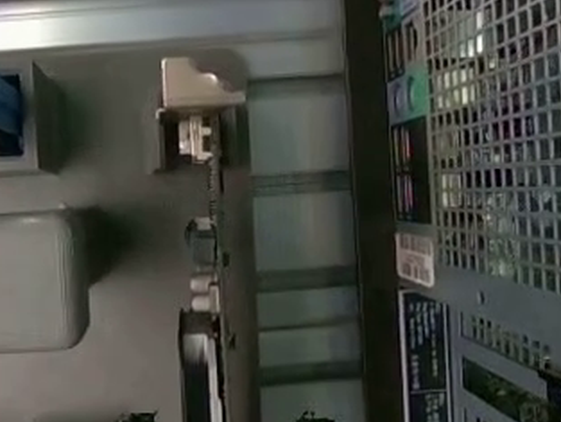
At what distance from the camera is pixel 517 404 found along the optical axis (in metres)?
0.207

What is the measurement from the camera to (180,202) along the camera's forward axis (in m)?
0.284

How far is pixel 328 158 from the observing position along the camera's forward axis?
296 millimetres

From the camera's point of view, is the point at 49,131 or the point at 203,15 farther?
the point at 203,15

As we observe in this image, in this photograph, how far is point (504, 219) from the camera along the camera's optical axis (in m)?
0.201

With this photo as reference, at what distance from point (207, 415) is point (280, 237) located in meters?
0.099

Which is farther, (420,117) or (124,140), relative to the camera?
(124,140)

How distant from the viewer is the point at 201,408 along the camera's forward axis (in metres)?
0.213

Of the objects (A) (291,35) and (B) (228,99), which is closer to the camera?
(B) (228,99)

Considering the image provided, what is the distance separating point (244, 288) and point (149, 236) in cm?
4.5

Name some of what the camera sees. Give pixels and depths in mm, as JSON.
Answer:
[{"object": "gpu", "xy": [207, 406], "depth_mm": 212}]

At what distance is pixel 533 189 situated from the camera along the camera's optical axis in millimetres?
182

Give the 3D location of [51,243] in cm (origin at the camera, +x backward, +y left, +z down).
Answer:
(-14.1, 4.7, 0.7)

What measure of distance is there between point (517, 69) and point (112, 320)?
17.7 centimetres

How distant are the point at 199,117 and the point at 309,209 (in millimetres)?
101

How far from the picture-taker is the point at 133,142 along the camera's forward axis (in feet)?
0.921

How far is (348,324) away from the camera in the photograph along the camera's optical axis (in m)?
0.299

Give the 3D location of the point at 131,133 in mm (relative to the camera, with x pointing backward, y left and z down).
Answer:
(-281, 60, -31)
